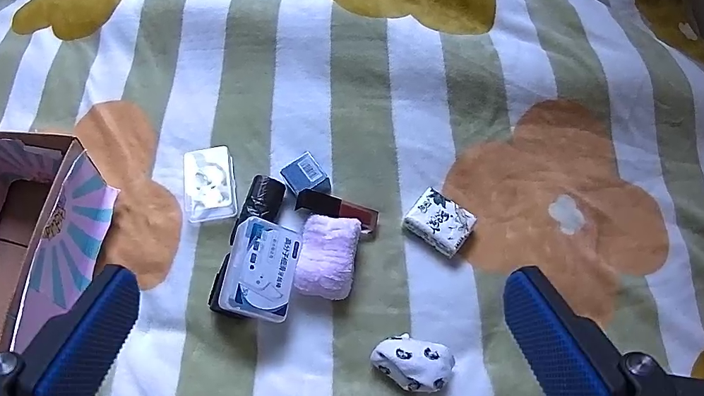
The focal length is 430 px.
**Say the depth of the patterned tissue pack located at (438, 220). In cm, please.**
41.7 centimeters

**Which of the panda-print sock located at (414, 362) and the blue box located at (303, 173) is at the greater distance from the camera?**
the blue box

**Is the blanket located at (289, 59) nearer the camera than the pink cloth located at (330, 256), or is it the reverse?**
the pink cloth

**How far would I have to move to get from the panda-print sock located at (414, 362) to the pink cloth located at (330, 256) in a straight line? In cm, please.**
12.3 centimeters

